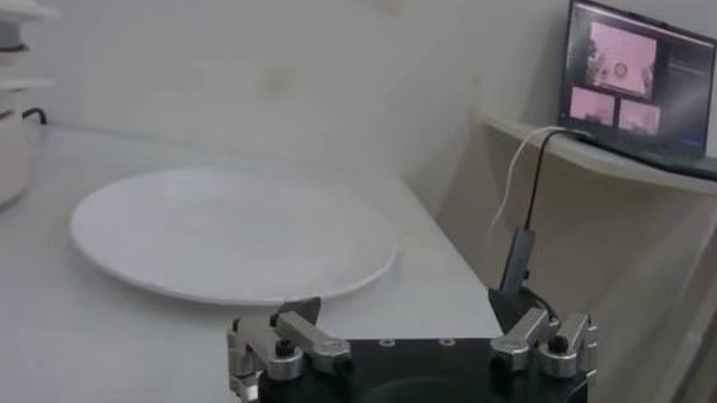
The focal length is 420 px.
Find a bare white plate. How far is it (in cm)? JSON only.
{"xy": [227, 237], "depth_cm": 44.4}
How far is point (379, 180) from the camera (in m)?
0.783
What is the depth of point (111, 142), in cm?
66.4
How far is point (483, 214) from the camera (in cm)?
89.8
